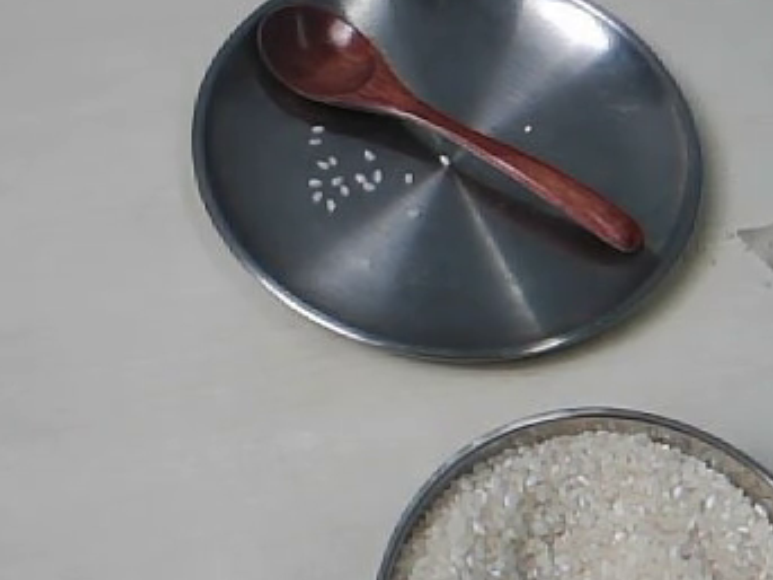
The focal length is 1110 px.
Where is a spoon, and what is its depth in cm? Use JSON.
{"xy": [316, 53], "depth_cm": 45.4}
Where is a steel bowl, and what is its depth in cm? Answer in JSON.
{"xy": [747, 475], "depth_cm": 33.3}
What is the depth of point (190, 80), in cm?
45.6
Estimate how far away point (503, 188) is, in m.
0.45
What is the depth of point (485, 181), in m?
0.45
